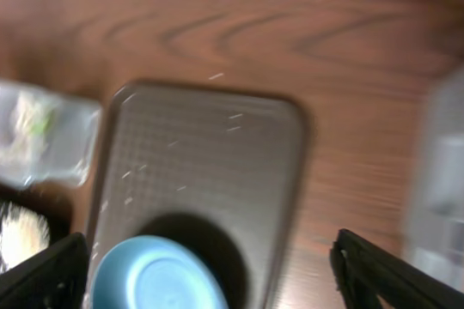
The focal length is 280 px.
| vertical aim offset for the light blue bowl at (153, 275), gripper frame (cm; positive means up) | -25.5 |
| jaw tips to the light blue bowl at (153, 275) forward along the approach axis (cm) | 21.8 |
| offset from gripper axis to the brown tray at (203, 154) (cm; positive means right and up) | [-0.5, -8.9] |
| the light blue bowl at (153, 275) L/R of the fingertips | left |
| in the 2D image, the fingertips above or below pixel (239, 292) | above |
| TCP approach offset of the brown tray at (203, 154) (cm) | 27.3 |
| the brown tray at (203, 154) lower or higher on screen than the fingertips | higher |
